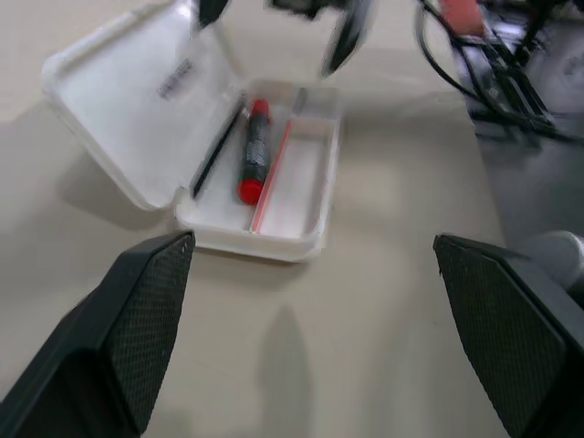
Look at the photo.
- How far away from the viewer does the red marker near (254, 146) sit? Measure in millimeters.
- 257 millimeters
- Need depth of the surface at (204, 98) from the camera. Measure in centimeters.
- 26.7 centimeters
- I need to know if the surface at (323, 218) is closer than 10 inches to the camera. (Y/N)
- Y
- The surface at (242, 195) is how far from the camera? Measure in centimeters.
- 23.4 centimeters
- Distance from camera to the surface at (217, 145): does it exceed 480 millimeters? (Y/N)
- N
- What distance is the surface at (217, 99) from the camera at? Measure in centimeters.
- 28.5 centimeters
